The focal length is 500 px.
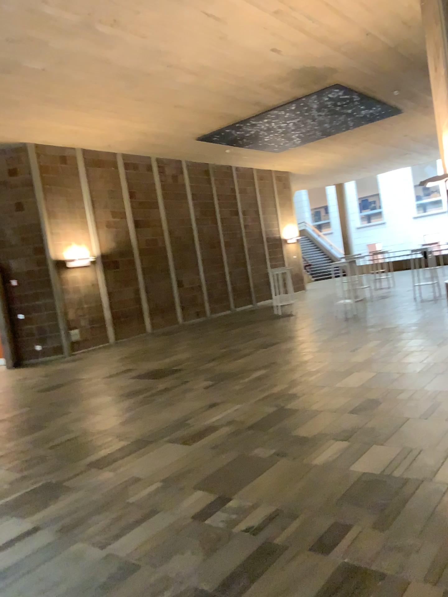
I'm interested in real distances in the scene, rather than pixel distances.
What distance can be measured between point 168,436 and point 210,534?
1.79 metres

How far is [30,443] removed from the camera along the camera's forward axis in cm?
484

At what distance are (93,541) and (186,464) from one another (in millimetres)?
1063

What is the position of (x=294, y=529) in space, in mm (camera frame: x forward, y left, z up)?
(2645, -369, -1243)

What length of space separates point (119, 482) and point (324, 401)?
211 cm

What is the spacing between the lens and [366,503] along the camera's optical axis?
9.19 ft

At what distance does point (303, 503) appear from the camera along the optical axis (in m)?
2.91

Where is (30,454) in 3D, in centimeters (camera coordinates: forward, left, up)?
(454, 178, -145)

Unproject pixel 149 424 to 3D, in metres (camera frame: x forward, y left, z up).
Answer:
(4.85, 0.74, -1.25)

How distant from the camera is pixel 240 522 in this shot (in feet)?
9.22

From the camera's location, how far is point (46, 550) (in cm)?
283

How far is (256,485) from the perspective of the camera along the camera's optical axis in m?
3.25

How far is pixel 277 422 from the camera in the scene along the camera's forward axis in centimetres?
441

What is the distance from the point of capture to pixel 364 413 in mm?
4297

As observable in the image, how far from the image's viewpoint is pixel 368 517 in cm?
265
